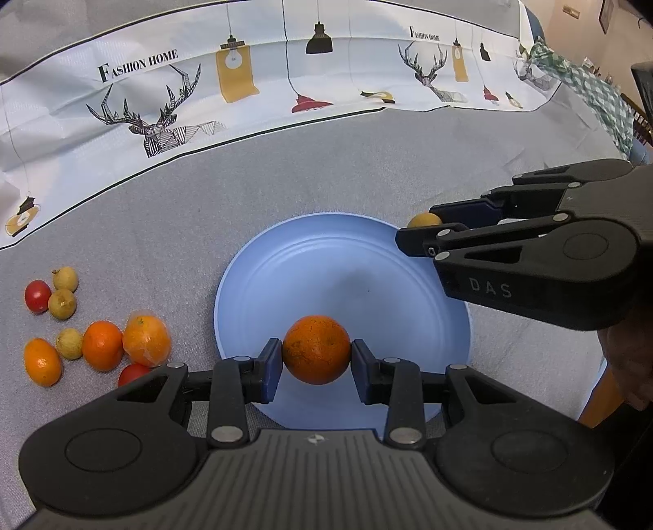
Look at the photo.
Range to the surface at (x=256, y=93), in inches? Close to 17.6 in.
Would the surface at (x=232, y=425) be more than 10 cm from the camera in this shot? no
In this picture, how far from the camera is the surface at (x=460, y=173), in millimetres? About 397 mm from the camera.
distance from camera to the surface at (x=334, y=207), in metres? 0.321 m.
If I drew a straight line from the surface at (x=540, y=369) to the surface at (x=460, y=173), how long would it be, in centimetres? About 29.6 cm apart.
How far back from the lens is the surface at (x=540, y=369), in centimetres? About 22.7 cm from the camera.
